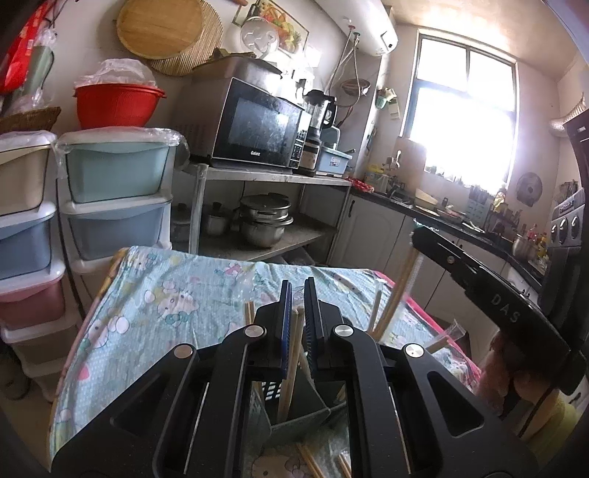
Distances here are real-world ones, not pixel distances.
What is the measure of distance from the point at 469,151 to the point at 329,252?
5.210 feet

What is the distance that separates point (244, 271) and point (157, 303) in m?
0.24

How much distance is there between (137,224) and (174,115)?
0.48 meters

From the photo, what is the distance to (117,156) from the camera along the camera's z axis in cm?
38.3

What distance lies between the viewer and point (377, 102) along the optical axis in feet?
5.31

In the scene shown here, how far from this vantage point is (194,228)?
0.62m

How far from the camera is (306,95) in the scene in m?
0.98

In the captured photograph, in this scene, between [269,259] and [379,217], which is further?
[379,217]

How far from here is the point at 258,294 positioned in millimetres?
479

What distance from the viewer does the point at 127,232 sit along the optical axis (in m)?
0.48

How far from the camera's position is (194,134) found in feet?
2.05

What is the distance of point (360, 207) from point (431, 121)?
47.56 inches

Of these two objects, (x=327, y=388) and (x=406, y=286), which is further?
(x=327, y=388)

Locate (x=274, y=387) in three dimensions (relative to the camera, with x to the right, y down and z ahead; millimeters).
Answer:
(-23, 183, 226)

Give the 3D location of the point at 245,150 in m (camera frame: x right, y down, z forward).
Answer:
(-0.158, -0.274, 0.698)

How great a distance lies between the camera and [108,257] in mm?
455

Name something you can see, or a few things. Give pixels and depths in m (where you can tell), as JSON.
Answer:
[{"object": "pale wooden chopstick", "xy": [291, 364]}, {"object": "microwave", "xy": [258, 128], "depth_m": 0.699}, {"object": "table", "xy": [176, 294], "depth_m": 0.399}]
